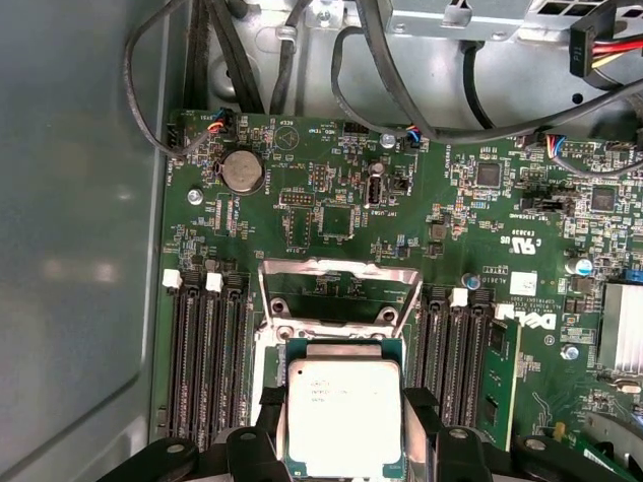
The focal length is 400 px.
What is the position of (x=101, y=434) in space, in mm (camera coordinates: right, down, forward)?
(-92, 81, 165)

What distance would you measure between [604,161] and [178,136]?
0.211 metres

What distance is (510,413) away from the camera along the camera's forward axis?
0.554 ft

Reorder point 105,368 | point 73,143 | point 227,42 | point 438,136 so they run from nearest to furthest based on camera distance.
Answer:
point 73,143
point 105,368
point 438,136
point 227,42

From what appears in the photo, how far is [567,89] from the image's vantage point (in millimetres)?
212

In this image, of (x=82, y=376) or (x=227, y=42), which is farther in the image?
(x=227, y=42)

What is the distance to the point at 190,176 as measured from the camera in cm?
20.4

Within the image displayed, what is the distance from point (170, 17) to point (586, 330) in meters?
0.260

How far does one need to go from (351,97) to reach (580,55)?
4.09 inches

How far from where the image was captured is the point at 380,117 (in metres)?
0.215

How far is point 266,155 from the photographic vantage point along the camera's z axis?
20.3 centimetres

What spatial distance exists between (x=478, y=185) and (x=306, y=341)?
0.384 ft

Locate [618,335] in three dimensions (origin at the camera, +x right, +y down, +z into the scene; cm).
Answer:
(14.1, 4.5, 18.8)

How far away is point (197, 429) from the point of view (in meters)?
0.204

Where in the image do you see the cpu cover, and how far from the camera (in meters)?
(341, 269), 0.201 meters

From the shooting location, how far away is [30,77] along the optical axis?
4.45 inches

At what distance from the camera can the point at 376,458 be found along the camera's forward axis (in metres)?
0.144

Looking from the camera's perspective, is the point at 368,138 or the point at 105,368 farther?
the point at 368,138
